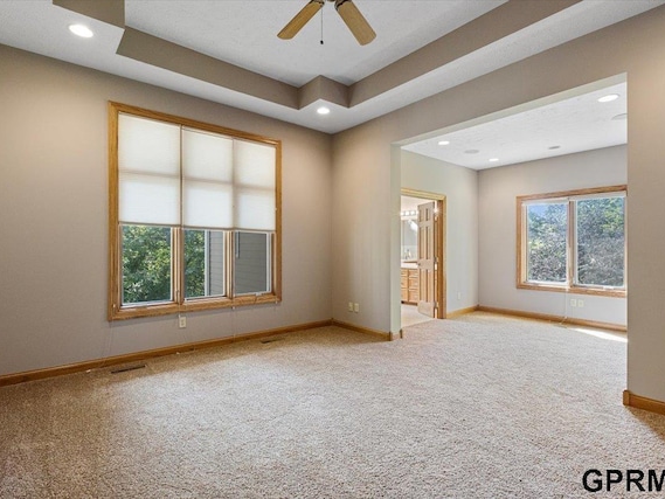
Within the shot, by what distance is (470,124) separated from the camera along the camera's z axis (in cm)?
374

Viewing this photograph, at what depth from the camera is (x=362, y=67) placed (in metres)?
3.88

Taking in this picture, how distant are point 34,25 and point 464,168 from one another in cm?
622

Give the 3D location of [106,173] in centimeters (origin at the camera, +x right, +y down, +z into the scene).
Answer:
(-221, -75, 359)

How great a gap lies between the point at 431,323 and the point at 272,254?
9.36 ft

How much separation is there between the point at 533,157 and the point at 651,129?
378 centimetres

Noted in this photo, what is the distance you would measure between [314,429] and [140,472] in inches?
39.3

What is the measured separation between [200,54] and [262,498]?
3855 mm

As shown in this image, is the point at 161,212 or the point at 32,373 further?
the point at 161,212

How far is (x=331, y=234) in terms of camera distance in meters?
5.44

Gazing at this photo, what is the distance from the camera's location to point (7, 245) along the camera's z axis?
3.12 metres

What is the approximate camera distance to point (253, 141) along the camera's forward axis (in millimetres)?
4617

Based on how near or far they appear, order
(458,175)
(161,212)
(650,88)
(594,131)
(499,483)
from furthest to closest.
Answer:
(458,175) > (594,131) > (161,212) > (650,88) > (499,483)

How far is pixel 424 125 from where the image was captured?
4069 mm

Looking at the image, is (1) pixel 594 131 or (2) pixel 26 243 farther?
(1) pixel 594 131

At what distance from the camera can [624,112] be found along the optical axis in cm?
400

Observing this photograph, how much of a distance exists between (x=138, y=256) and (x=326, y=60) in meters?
2.88

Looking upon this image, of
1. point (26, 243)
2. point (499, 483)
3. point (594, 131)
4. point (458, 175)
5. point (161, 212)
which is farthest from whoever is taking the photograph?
point (458, 175)

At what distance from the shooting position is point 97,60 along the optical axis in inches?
132

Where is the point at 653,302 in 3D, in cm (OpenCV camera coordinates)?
(230, 38, 248)

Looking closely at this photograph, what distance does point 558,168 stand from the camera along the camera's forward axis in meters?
5.95

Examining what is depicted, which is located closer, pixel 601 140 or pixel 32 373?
pixel 32 373

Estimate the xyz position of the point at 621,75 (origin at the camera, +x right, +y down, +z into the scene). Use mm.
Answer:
(2189, -1319, 2635)
